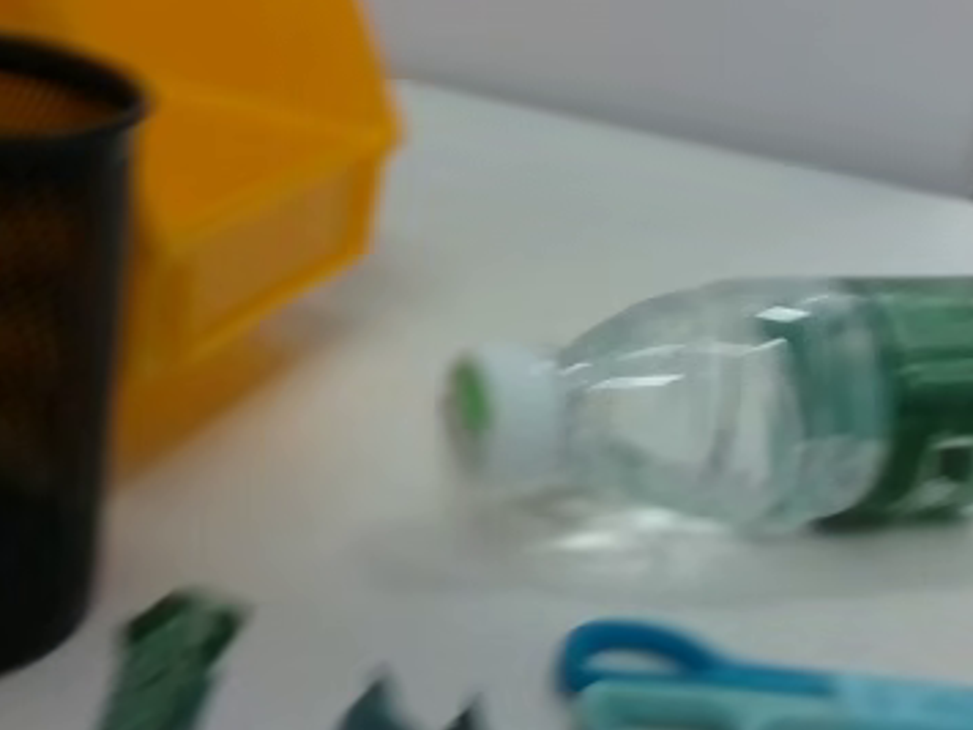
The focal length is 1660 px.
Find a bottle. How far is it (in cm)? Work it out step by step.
Pixel: (758, 406)
Edge pixels: (788, 279), (791, 525)
Size in the image = √((791 − 788)² + (525 − 279)²) = 246 px
Physical size ≈ 5.8 cm
Distance = focal length × physical size ÷ size in the image = 1660 × 5.8 ÷ 246 = 39.1 cm
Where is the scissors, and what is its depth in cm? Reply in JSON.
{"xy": [758, 712], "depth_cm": 31.6}
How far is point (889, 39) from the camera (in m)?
0.75
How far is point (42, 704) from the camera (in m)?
0.30
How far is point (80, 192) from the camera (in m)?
0.28
